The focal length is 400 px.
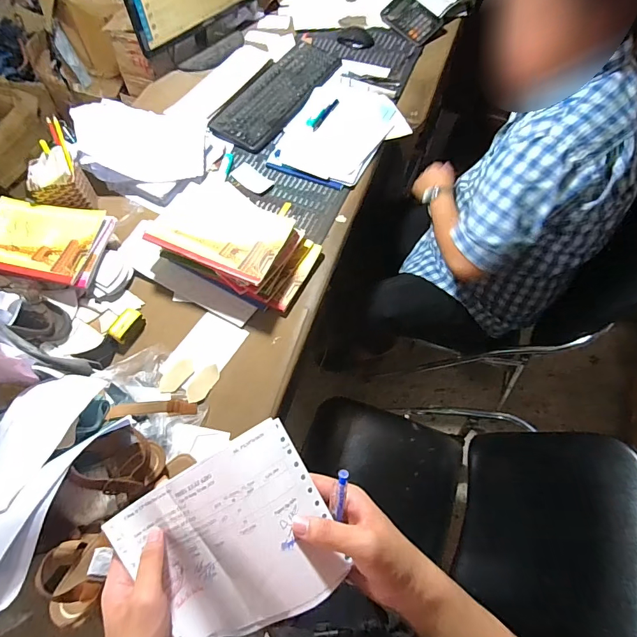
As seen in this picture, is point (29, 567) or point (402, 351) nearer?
point (29, 567)

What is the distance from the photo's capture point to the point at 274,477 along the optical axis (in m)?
0.35

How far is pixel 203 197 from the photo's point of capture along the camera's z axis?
2.894 feet

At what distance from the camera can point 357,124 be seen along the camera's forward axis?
105.4cm

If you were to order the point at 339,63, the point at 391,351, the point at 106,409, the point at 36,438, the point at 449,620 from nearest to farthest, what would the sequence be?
the point at 449,620
the point at 36,438
the point at 106,409
the point at 339,63
the point at 391,351

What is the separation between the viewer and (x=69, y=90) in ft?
5.86

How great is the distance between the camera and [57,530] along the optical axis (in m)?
0.52

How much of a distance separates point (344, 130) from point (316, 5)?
643mm

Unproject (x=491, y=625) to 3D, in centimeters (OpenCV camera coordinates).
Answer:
(14.0, 25.1, 33.3)

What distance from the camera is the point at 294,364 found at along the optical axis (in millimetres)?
748

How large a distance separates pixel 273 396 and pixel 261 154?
636mm

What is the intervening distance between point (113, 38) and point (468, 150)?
1.55 meters

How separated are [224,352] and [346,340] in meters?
0.86

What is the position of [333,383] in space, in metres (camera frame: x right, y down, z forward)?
(0.054, 0.257, 1.569)

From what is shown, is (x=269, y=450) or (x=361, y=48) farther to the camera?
(x=361, y=48)

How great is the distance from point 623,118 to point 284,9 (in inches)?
44.16

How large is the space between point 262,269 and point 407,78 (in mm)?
861

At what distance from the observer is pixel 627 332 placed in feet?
5.19

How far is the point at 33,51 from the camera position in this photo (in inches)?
73.62

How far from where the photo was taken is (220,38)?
49.05 inches

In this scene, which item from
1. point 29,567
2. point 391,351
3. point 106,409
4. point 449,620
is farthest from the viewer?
point 391,351

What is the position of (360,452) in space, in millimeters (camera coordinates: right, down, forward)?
(109, 355, 1058)

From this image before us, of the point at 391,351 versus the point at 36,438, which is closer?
the point at 36,438
